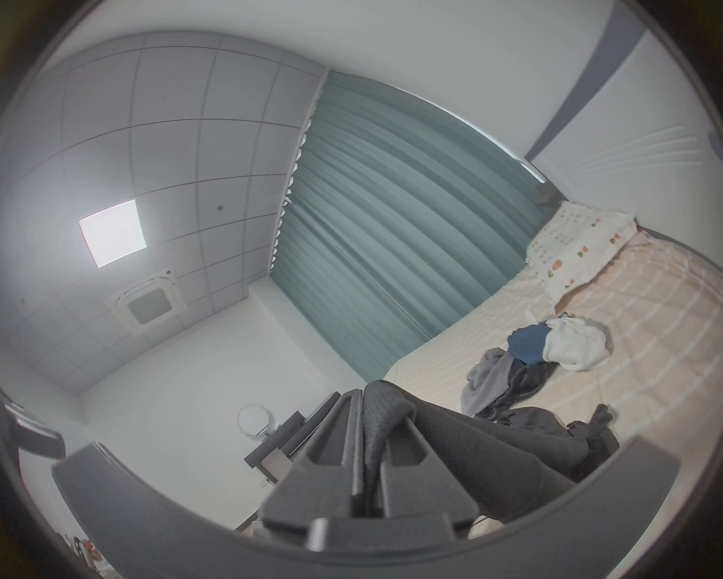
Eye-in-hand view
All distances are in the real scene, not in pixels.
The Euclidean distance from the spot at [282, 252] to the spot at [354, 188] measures 5.7 feet.
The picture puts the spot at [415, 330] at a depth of 7.0 feet.
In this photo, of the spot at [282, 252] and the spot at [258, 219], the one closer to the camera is the spot at [258, 219].
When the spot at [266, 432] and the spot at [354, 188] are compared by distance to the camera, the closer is the spot at [354, 188].
